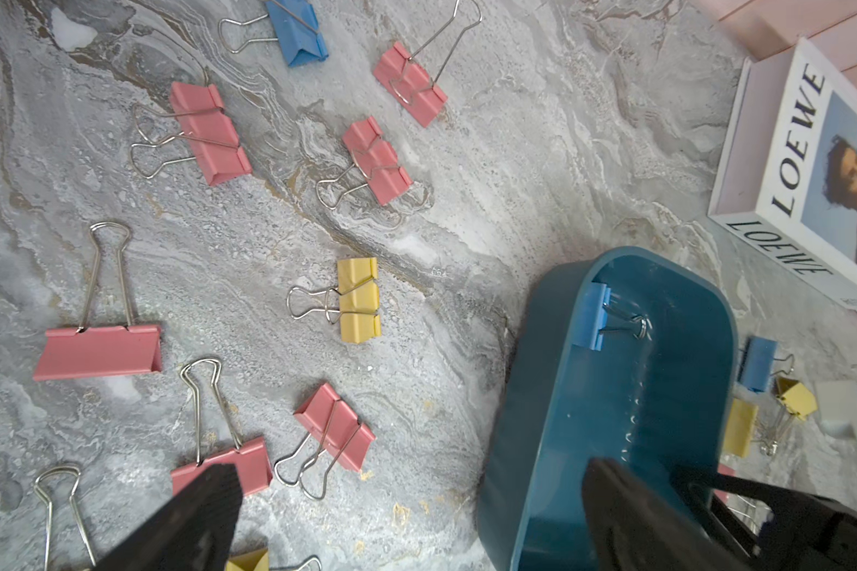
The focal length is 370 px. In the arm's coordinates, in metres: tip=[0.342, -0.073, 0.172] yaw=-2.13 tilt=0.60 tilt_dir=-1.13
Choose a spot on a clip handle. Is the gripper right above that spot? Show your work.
Clip handle: pixel (106, 223)
Where the gripper would land: (329, 353)
Error right in the picture ≈ -0.121 m
Error up in the picture ≈ 0.076 m
Picture right, in the arm's axes = (cos(yaw), sin(yaw)) = (cos(-2.13), sin(-2.13)) = (-0.531, -0.848)
Picture up, in the arm's axes = (-sin(yaw), cos(yaw)) = (0.848, -0.531)
Move = error right × picture right + error up × picture up = -0.121 × (-0.531, -0.848) + 0.076 × (0.848, -0.531) = (0.129, 0.062) m
Target = tip + move = (0.342, -0.073) + (0.129, 0.062) = (0.471, -0.011) m
Distance to move = √(0.129² + 0.062²) = 0.143 m
Lined up (within 0.02 m)? 0.143 ≥ 0.02, so no
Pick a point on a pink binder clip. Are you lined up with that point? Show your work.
Pink binder clip: pixel (84, 350)
Where the gripper would land: (329, 353)
Error right in the picture ≈ -0.126 m
Error up in the picture ≈ 0.013 m
Picture right, in the arm's axes = (cos(yaw), sin(yaw)) = (cos(-2.13), sin(-2.13)) = (-0.531, -0.848)
Picture up, in the arm's axes = (-sin(yaw), cos(yaw)) = (0.848, -0.531)
Move = error right × picture right + error up × picture up = -0.126 × (-0.531, -0.848) + 0.013 × (0.848, -0.531) = (0.078, 0.100) m
Target = tip + move = (0.342, -0.073) + (0.078, 0.100) = (0.420, 0.027) m
Distance to move = √(0.078² + 0.100²) = 0.127 m
Lined up (within 0.02 m)? 0.127 ≥ 0.02, so no
